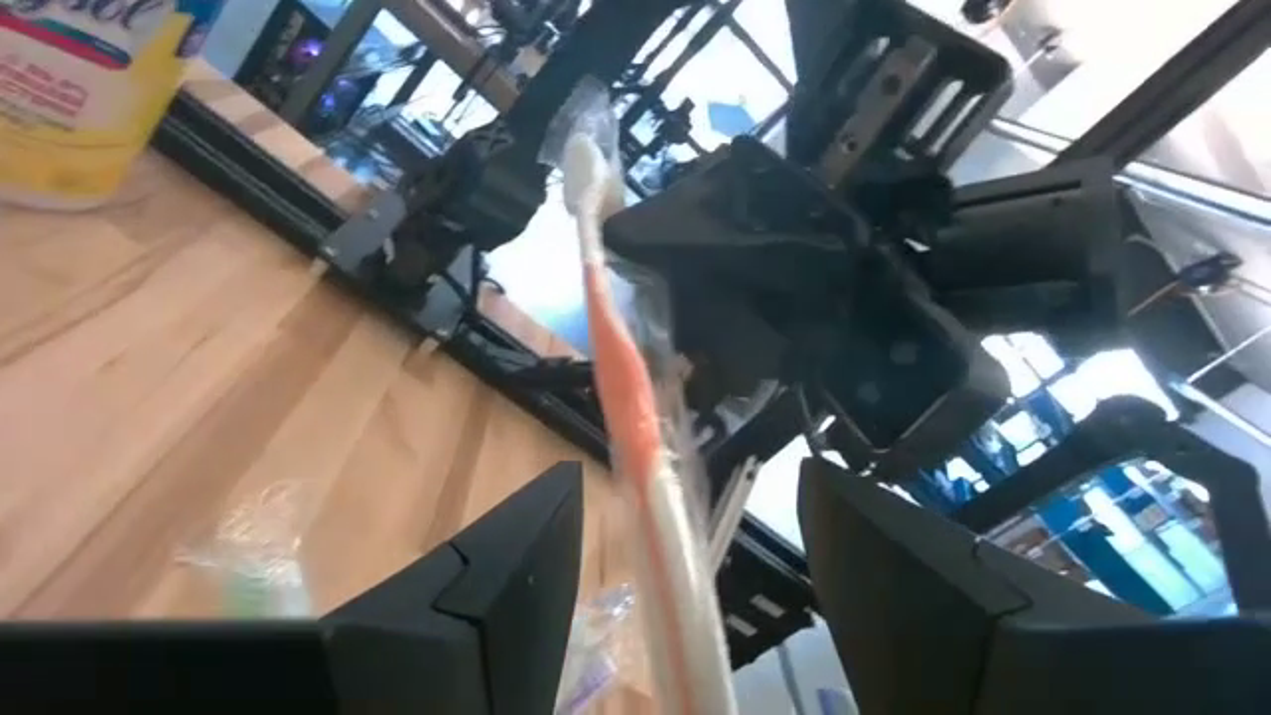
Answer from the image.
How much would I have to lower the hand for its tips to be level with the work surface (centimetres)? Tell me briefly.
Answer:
To bring its tips level with the work surface, the hand must descend 26.7 centimetres.
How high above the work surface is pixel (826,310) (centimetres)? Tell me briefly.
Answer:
Measured up from the work surface, pixel (826,310) is at 29.1 centimetres.
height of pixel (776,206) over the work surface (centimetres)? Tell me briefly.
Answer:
Pixel (776,206) is 30.3 centimetres above the work surface.
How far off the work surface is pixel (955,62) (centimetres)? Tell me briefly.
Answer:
Measured up from the work surface, pixel (955,62) is at 36.8 centimetres.
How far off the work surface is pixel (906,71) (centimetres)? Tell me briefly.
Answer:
Relative to the work surface, the height of pixel (906,71) is 35.7 centimetres.
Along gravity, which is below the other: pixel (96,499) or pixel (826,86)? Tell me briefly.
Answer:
Of pixel (96,499) and pixel (826,86), pixel (96,499) is lower.
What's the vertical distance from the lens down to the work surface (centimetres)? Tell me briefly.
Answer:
The lens's height over the work surface is 30.9 centimetres.
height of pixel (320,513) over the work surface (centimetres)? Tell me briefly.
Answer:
Measured up from the work surface, pixel (320,513) is at 0.0 centimetres.
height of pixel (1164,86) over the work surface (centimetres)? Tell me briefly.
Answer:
Measured up from the work surface, pixel (1164,86) is at 56.6 centimetres.
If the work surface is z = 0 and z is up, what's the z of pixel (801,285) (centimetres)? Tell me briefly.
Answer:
Relative to the work surface, the height of pixel (801,285) is 29.2 centimetres.
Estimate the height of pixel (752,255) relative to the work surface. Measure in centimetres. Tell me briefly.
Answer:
Pixel (752,255) is 28.8 centimetres above the work surface.
